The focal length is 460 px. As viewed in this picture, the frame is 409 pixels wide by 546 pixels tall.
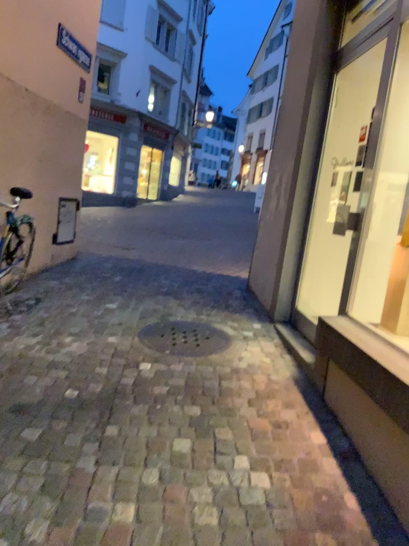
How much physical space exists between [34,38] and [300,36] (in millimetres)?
2312

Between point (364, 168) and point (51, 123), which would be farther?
point (51, 123)

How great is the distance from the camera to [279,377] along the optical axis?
9.83 feet

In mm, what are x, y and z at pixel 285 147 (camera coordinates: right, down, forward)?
(757, -1109, 4219)

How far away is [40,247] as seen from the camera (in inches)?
184

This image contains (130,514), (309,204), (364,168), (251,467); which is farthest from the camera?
(309,204)

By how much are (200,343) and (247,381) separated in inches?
25.7

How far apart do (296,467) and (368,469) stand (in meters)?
0.31

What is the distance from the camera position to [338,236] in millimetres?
3861

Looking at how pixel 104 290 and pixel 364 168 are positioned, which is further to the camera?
pixel 104 290

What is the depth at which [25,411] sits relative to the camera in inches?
90.5

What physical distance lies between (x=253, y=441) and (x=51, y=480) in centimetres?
95

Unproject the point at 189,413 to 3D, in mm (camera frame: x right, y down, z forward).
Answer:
(-76, 788, 2449)

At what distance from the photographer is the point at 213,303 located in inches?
176

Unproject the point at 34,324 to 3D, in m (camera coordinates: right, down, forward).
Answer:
(-1.27, 0.43, 3.41)

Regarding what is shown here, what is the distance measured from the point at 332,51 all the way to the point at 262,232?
1751 mm

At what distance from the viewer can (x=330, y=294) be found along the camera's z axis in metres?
4.03

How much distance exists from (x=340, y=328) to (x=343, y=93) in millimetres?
2216

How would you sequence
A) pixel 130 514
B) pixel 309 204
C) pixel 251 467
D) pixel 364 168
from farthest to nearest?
pixel 309 204 > pixel 364 168 > pixel 251 467 > pixel 130 514

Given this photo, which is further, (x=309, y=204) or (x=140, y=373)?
(x=309, y=204)

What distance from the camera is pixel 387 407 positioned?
188cm

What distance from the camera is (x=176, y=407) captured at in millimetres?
2512

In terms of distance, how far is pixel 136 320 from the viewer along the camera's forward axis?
149 inches
